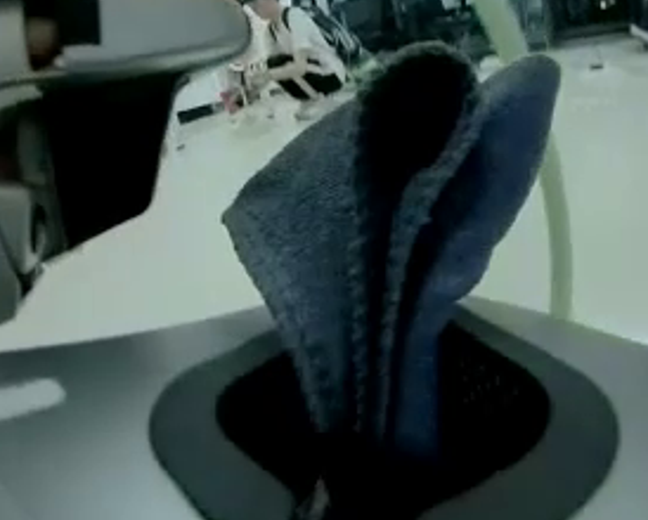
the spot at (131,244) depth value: 0.85 m.
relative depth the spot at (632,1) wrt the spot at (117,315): 1.12 m.
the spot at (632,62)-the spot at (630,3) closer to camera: The spot at (632,62).
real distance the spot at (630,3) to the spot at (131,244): 3.67 m.
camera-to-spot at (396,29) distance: 2.96 m.
